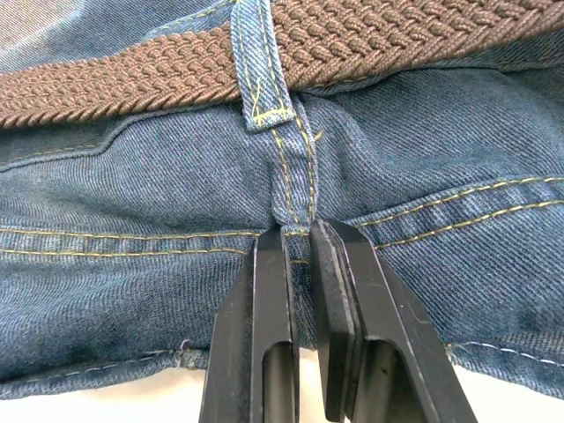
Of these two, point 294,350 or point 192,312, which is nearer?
point 294,350

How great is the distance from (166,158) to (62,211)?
4.4 centimetres

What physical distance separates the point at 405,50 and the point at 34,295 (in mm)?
132

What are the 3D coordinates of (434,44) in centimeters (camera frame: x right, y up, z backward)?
(4.1, 4.2, -8.9)

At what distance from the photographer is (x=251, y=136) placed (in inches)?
3.87

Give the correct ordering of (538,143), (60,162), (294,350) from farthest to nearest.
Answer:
(60,162), (538,143), (294,350)

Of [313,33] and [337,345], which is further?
[313,33]

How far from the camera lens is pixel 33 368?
3.95 inches

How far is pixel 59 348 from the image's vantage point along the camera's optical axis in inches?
3.87

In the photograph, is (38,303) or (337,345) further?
(38,303)

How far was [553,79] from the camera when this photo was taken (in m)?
0.099

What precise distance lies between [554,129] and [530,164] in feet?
0.048

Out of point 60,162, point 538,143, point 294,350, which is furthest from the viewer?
point 60,162

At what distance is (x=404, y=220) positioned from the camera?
0.092 m

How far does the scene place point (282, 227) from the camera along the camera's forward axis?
9.7 centimetres

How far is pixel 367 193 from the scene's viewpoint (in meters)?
0.096

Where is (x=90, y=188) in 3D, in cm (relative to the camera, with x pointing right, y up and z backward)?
(-6.1, 0.5, -11.1)

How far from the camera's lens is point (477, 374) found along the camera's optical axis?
92mm

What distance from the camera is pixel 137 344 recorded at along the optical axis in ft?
0.325

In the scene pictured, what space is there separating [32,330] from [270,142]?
88 mm

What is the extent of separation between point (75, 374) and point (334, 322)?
0.084m

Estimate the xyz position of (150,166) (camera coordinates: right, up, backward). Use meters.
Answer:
(-0.040, 0.012, -0.106)
